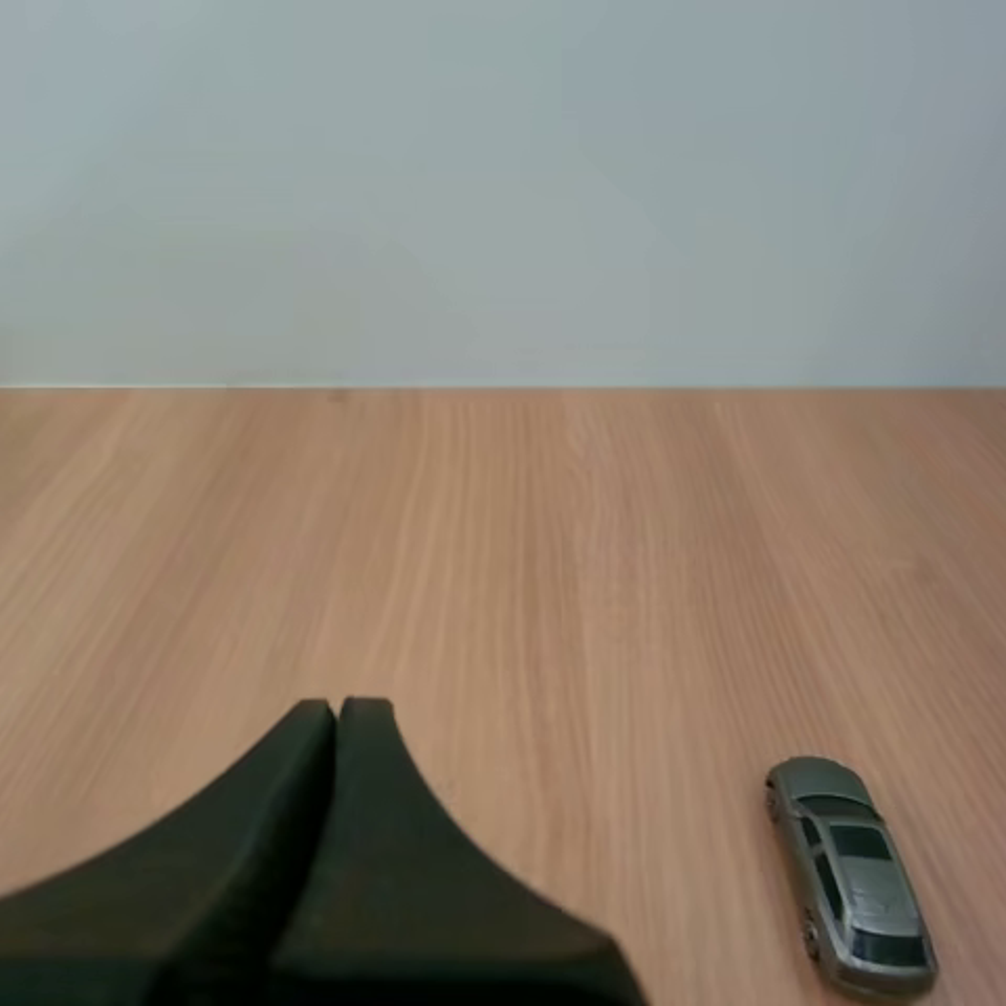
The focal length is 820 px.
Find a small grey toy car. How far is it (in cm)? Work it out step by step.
Position in the image: (868, 937)
Endpoints: (798, 896), (899, 860)
Size in the image = √((899 - 798)² + (896 - 860)²) = 107 px
Actual size ≈ 2.7 cm
Distance = focal length × actual size / size in the image = 820 × 2.7 / 107 = 20.7 cm
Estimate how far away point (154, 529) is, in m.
0.380
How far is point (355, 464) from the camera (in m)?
0.421
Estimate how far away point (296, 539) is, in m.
0.369
